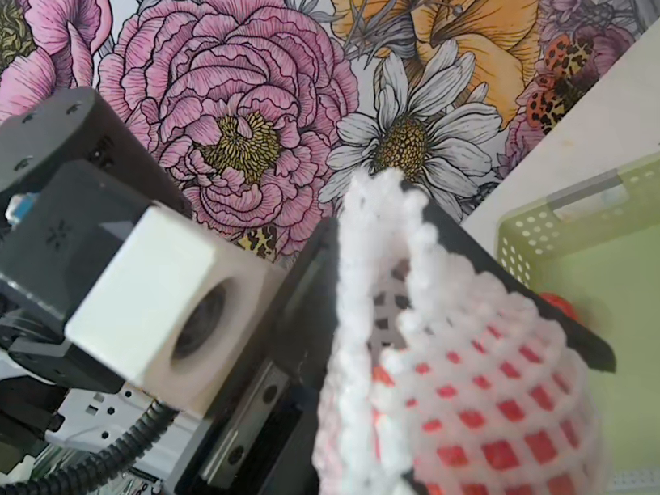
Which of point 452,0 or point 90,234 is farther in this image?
point 452,0

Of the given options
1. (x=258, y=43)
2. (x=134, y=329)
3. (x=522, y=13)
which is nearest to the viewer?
(x=134, y=329)

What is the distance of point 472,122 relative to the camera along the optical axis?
2.564 feet

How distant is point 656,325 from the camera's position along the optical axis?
49.3cm

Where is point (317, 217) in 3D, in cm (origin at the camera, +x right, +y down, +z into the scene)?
(-1.4, -4.2, 78.5)

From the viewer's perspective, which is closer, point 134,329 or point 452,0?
point 134,329

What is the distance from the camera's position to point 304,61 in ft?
2.28

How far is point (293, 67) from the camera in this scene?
0.70 meters

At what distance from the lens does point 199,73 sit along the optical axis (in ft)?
2.21

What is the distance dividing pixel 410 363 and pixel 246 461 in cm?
11.0

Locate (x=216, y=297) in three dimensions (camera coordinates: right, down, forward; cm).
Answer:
(-2.7, 1.1, 14.1)

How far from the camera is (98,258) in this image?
126 mm

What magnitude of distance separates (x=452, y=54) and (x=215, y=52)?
12.61 inches

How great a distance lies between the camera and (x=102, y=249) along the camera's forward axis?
12.7 centimetres

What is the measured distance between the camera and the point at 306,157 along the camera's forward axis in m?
0.75

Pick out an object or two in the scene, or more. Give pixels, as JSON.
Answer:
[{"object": "apple", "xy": [506, 444]}]

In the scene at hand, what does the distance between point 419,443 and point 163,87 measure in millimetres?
653
